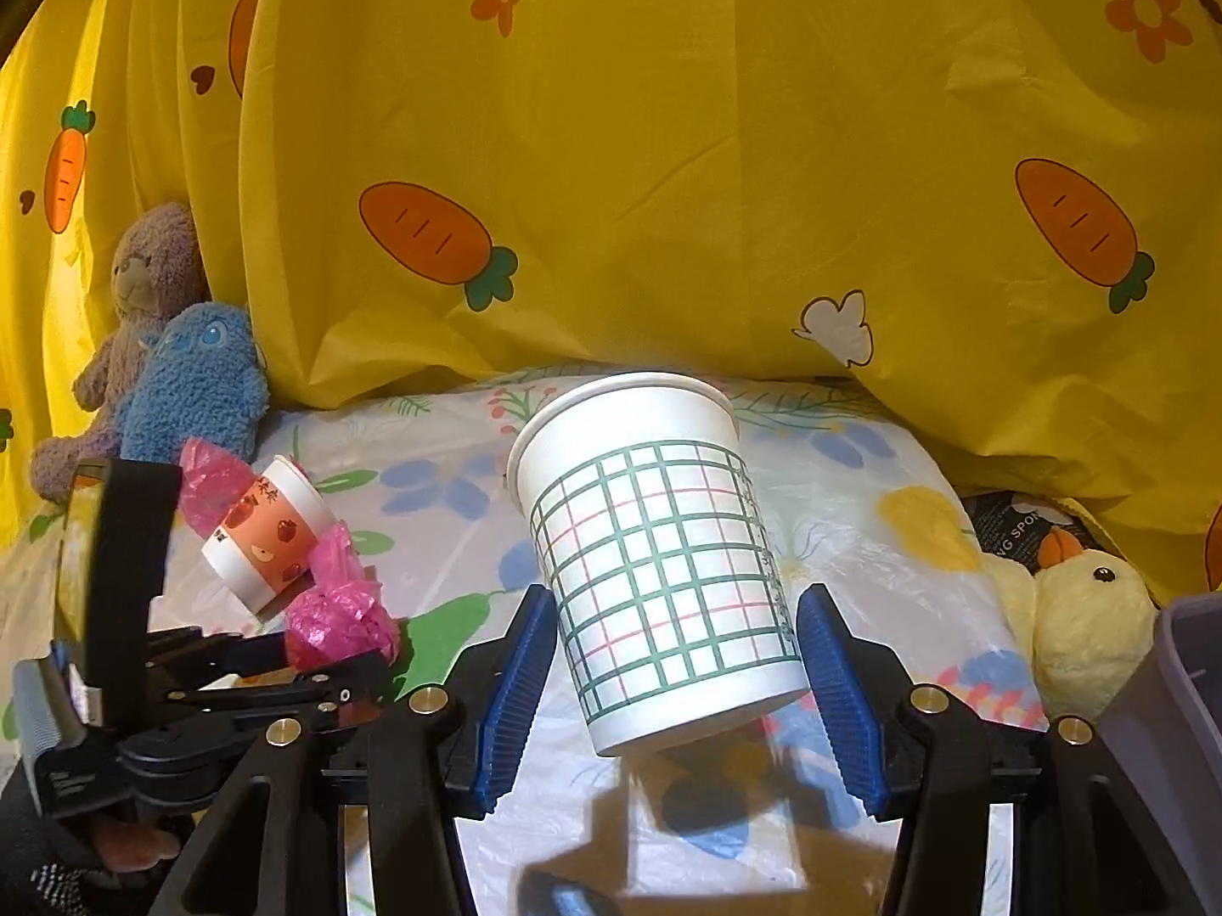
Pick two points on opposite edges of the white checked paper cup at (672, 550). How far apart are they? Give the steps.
True size ≈ 4.9 cm
Endpoints: (551, 589), (761, 523)
Apparent size = √((761 - 551)² + (589 - 523)²) = 220 px
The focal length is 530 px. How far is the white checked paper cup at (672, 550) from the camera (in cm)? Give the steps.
Depth = focal length × true size / apparent size = 530 × 4.9 / 220 = 11.8 cm
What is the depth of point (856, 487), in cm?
31.2
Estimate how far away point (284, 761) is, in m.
0.053
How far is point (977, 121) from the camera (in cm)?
28.6
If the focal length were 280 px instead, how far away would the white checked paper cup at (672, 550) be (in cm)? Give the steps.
Depth = focal length × true size / apparent size = 280 × 4.9 / 220 = 6.2 cm
